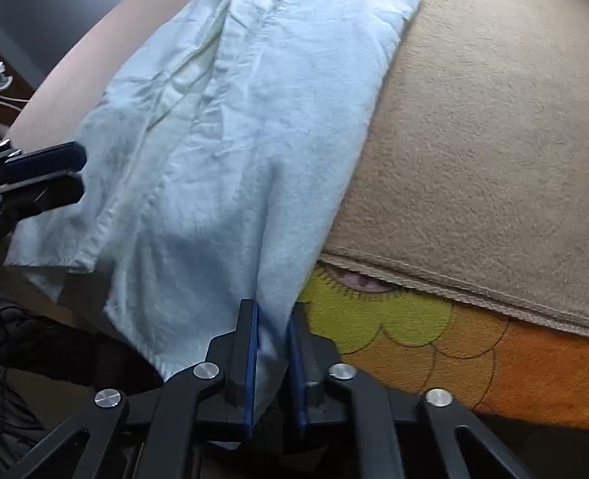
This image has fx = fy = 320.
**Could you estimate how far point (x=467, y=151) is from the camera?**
Looks like 13.2 cm.

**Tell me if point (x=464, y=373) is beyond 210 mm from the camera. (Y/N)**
N

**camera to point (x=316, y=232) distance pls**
Close to 12.5 cm.

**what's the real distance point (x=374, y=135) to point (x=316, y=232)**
Around 6.2 cm, point to point.

